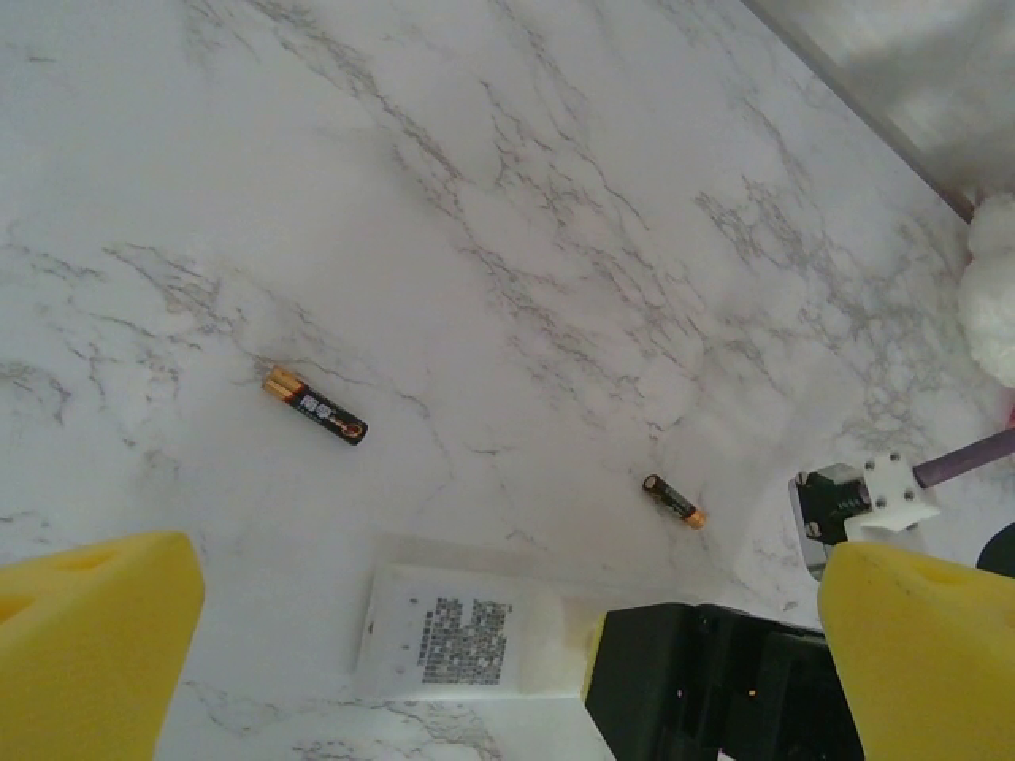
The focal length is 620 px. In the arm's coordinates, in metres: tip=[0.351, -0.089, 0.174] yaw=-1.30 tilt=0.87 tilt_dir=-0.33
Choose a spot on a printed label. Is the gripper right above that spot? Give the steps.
Printed label: pixel (460, 627)
Spot straight below the gripper: (267, 513)
Offset right in the image ≈ 0.082 m
Offset up in the image ≈ -0.049 m
Image right, in the arm's axes = (cos(yaw), sin(yaw)) = (cos(-1.30), sin(-1.30)) = (0.267, -0.964)
Image up, in the arm's axes = (-sin(yaw), cos(yaw)) = (0.964, 0.267)
Move = offset right * image right + offset up * image up = 0.082 * (0.267, -0.964) + (-0.049) * (0.964, 0.267) = (-0.025, -0.092) m
Target = tip + move = (0.351, -0.089) + (-0.025, -0.092) = (0.326, -0.181) m
Length of the move = sqrt((-0.025)^2 + (-0.092)^2) = 0.095 m
Lined up (within 0.02 m)? 0.095 >= 0.02, so no
